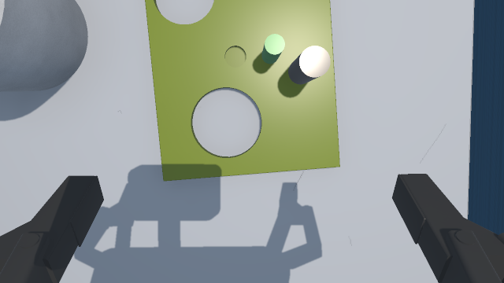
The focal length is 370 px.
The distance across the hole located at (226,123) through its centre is 54 mm.
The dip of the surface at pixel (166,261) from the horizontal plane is 0°.
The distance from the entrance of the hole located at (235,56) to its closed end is 4 mm.
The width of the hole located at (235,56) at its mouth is 16 mm.
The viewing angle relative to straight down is 5°.
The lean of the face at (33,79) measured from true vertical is 3°.
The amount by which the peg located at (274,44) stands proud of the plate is 46 mm.
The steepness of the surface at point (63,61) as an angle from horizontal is 87°.
